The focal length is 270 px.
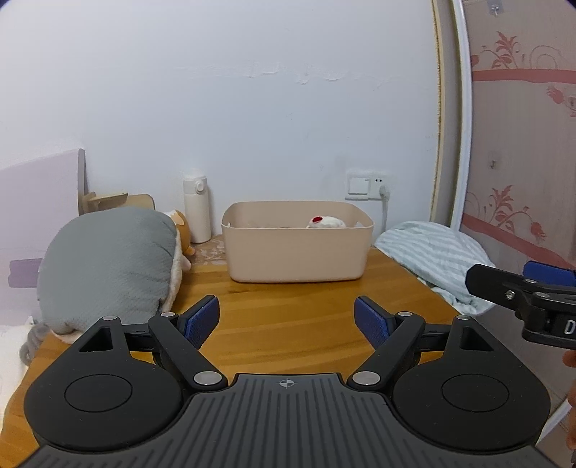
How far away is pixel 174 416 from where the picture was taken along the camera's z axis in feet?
0.150

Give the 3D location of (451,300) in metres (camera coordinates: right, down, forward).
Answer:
(0.384, 0.147, 0.541)

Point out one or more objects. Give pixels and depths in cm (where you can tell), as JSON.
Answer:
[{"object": "white plush", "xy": [326, 221]}, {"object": "tabletop", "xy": [288, 324], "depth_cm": 40.5}, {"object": "beige container", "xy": [297, 248], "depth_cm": 48.0}]

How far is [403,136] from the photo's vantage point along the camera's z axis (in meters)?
0.818

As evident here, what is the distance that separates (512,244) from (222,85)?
974mm

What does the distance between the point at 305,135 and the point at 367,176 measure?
0.246 meters

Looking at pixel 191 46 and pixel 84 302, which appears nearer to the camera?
pixel 84 302

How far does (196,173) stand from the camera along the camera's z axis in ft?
2.294

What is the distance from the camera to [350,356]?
33.9 centimetres

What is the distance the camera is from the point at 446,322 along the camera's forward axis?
0.393 metres

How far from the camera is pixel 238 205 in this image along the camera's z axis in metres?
0.634

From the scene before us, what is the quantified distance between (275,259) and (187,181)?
13.15 inches

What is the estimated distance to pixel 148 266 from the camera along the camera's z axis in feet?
1.220

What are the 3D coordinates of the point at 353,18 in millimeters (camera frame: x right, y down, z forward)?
(206, -697, 629)

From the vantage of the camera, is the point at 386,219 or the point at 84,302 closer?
the point at 84,302

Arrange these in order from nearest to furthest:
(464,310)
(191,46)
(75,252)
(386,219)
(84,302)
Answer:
1. (84,302)
2. (75,252)
3. (464,310)
4. (191,46)
5. (386,219)

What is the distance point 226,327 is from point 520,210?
2.756 feet

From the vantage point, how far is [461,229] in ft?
2.747
